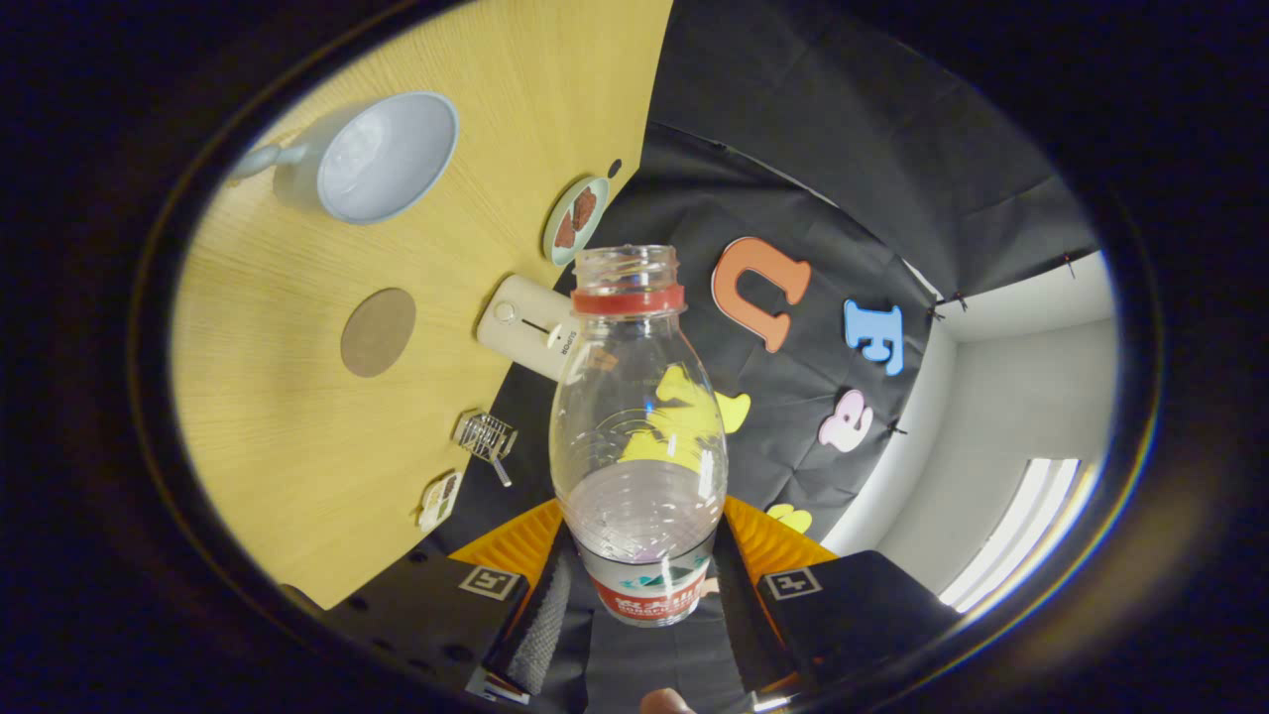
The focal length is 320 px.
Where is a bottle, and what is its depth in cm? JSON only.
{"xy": [636, 422], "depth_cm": 8.7}
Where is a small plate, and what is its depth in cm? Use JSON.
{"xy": [561, 251], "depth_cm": 61.0}
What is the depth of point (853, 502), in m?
1.125
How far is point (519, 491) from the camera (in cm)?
80.1
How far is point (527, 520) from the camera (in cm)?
10.8
